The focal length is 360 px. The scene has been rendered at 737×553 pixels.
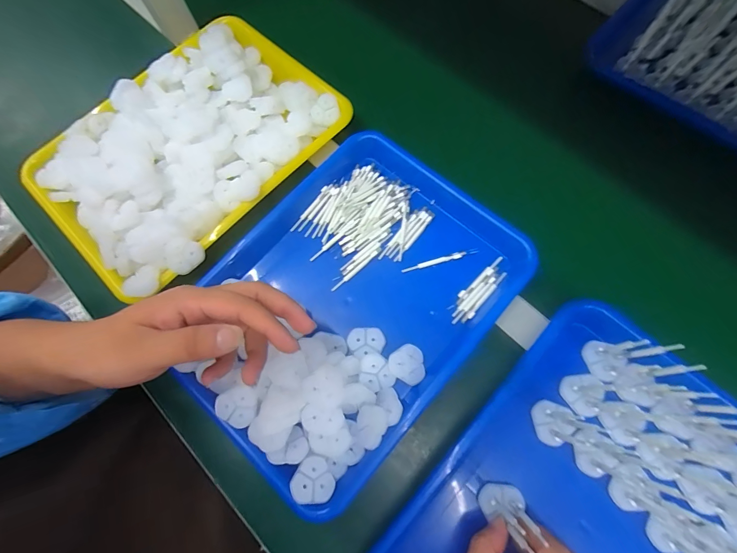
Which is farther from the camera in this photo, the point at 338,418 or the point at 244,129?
the point at 244,129

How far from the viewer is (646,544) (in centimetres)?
30.1

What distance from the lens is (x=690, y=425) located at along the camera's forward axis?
1.034 ft

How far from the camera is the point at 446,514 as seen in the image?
31.9cm

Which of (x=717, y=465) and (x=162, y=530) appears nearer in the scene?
(x=162, y=530)

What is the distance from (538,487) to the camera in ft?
1.07

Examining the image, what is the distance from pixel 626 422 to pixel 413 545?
21.6cm

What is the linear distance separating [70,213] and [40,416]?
9.84 inches

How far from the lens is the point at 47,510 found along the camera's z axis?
22.7cm

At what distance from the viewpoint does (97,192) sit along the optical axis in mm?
397

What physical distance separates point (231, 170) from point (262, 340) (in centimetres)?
21.8

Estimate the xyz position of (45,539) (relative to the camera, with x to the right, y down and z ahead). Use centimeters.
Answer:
(-19.7, 16.0, 21.8)

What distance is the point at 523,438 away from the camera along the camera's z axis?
330 millimetres

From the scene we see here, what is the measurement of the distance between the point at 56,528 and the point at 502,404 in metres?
0.34

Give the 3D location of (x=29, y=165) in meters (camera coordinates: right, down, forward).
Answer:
(-0.391, -0.128, 0.413)

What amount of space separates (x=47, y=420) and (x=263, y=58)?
454 mm

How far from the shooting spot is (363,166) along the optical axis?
16.31 inches

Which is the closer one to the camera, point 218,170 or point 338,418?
point 338,418

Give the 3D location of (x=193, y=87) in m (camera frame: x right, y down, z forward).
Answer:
(-0.208, -0.224, 0.424)

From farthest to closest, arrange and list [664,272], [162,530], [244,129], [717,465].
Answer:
[664,272], [244,129], [717,465], [162,530]

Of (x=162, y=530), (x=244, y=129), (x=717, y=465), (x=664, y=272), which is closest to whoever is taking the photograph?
(x=162, y=530)

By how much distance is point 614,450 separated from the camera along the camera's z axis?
1.003 ft

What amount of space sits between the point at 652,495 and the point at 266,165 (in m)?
0.48
